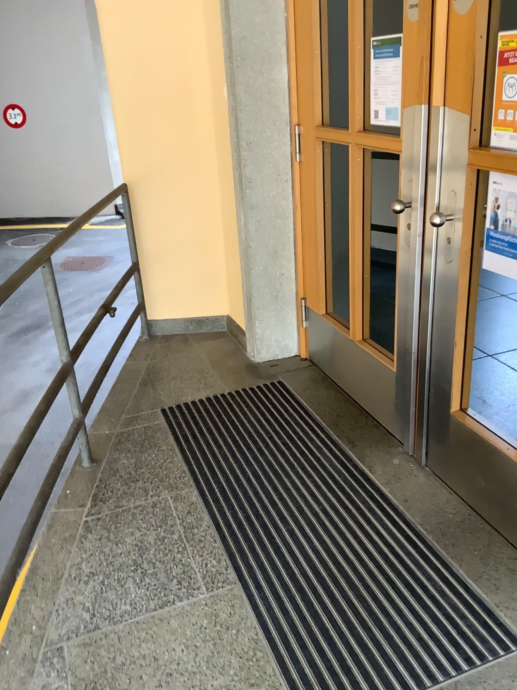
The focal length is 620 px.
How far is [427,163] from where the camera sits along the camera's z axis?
2.00 metres

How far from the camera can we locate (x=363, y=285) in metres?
2.66

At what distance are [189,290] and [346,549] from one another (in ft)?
7.01

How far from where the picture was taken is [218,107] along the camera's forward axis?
129 inches

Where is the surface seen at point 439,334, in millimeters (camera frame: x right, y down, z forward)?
(627, -36, 2152)

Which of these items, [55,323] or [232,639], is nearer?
[232,639]

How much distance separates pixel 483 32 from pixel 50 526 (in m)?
2.12

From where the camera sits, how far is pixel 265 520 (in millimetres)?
2232

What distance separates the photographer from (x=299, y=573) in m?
1.99

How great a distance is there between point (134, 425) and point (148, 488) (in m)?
0.53

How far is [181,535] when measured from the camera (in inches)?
86.1

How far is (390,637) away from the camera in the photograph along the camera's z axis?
68.8 inches

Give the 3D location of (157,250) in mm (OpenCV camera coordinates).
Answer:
(-603, -565, 3700)

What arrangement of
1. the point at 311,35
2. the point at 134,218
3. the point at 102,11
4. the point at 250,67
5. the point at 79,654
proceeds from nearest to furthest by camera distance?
the point at 79,654 < the point at 311,35 < the point at 250,67 < the point at 102,11 < the point at 134,218

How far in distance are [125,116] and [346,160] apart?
4.74 ft

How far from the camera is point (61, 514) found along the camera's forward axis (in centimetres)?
232

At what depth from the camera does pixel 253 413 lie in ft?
9.63

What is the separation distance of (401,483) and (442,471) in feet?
0.52

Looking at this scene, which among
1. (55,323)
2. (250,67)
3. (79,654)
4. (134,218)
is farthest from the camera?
(134,218)

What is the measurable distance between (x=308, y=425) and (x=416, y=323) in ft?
2.57

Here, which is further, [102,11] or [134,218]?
[134,218]

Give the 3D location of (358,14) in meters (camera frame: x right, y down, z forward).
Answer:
(0.37, -1.22, 2.27)

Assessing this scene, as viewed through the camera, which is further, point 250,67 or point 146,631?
point 250,67
